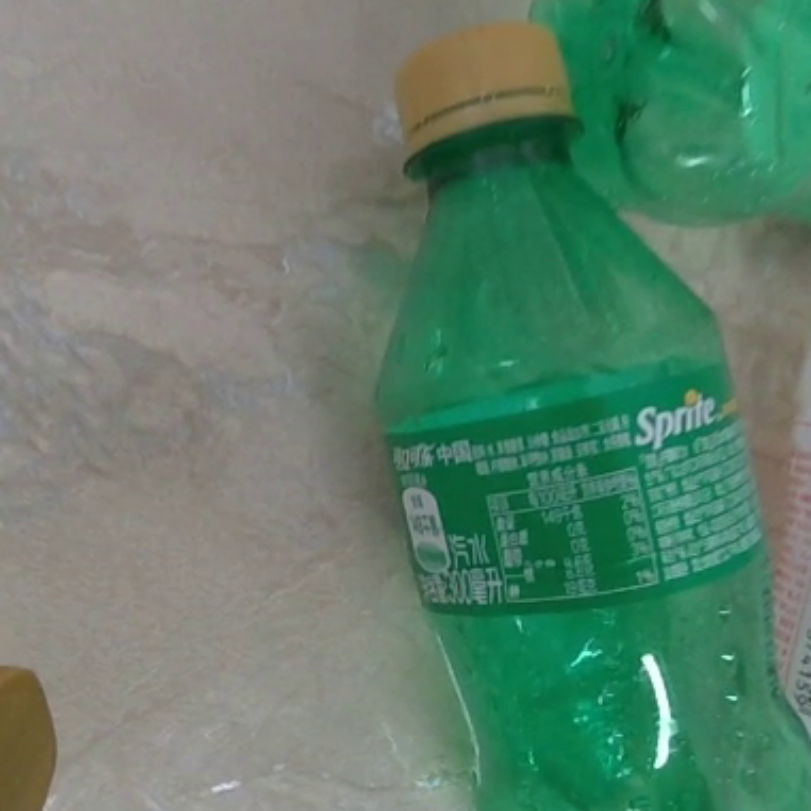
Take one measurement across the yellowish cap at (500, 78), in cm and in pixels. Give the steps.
Physical size ≈ 2.9 cm
Opposite edges: (399, 114), (562, 57)
Size in pixels = √((562 − 399)² + (114 − 57)²) = 173 px
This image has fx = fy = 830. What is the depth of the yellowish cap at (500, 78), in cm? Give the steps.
Distance from the camera = focal length × physical size ÷ size in pixels = 830 × 2.9 ÷ 173 = 13.9 cm
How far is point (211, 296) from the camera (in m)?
0.161
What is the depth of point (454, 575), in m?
0.133
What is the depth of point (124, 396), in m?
0.155
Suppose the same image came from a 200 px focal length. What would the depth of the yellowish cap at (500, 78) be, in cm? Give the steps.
Distance from the camera = focal length × physical size ÷ size in pixels = 200 × 2.9 ÷ 173 = 3.4 cm
